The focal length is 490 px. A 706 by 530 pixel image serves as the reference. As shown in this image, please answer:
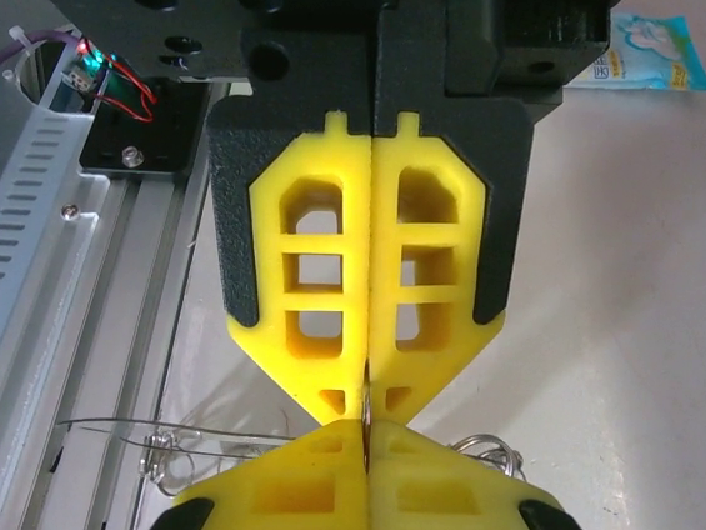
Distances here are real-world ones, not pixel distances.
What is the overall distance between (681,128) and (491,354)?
9.54 inches

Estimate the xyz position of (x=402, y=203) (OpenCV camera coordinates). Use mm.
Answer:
(9, -11, 89)

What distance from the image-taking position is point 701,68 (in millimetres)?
372

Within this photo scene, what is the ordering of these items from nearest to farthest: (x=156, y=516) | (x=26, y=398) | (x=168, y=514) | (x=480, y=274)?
(x=168, y=514) < (x=480, y=274) < (x=156, y=516) < (x=26, y=398)

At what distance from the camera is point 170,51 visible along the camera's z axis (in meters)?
0.09

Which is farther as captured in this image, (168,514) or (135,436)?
(135,436)

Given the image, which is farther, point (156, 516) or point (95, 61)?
point (95, 61)

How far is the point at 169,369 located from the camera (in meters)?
0.26

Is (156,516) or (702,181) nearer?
(156,516)

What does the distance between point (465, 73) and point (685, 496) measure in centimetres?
26.3

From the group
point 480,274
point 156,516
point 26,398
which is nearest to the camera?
point 480,274

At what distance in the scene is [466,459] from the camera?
0.07 meters

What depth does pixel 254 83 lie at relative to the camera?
8.0 cm

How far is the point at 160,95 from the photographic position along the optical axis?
0.34 meters

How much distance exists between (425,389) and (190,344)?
0.667ft

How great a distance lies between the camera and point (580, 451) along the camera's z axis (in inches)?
9.77

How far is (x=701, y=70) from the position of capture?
1.214ft

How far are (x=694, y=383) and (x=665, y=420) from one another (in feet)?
0.10

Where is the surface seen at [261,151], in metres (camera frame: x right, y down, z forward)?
(-0.015, -0.018, 0.080)

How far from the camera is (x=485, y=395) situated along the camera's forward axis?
261mm

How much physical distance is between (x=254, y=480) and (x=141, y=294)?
0.784ft

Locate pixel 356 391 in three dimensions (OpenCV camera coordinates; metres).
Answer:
(0.001, 0.024, 0.093)

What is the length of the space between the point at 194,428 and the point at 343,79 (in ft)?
0.71
